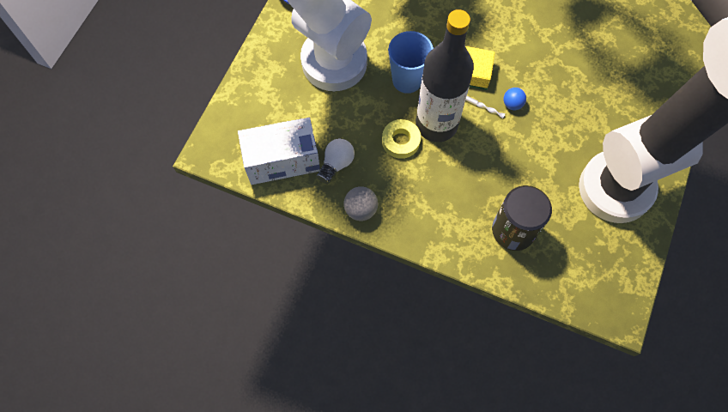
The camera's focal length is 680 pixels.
The ball seen at (360, 203) appears at a camera distance of 110.2 cm.
Relative to the camera, the can seen at (521, 217) sits at a depth of 103.4 cm.
Going straight from the ball seen at (360, 203) to the can seen at (521, 217) covers 25.4 cm.
Seen from the camera, the bulb seen at (336, 159) lies at a depth of 114.4 cm.
The 3D distance between the bulb seen at (336, 159) and the cup seen at (409, 56) comes to 24.3 cm.
